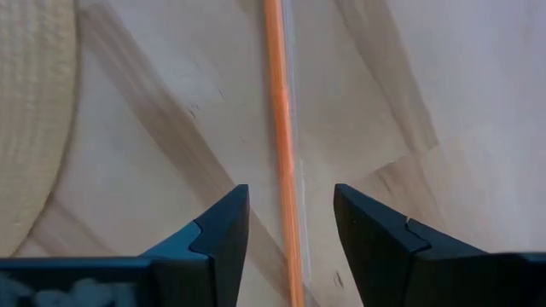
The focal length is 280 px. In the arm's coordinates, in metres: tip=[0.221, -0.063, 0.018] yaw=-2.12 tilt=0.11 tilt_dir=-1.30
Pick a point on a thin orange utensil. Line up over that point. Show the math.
Thin orange utensil: pixel (281, 145)
Going straight down, the gripper lands at: (287, 172)
Error right in the picture: about -0.003 m
Error up in the picture: about 0.015 m
Picture right, in the arm's axes = (cos(yaw), sin(yaw)) = (cos(-2.12), sin(-2.12)) = (-0.522, -0.853)
Picture up, in the arm's axes = (-sin(yaw), cos(yaw)) = (0.853, -0.522)
Move = error right * picture right + error up * picture up = -0.003 * (-0.522, -0.853) + 0.015 * (0.853, -0.522) = (0.014, -0.005) m
Goal = tip + move = (0.221, -0.063) + (0.014, -0.005) = (0.235, -0.068) m
Length of the move = sqrt(0.014^2 + (-0.005)^2) = 0.015 m
Lined up to begin with (within 0.02 m)? 0.015 < 0.02, so yes
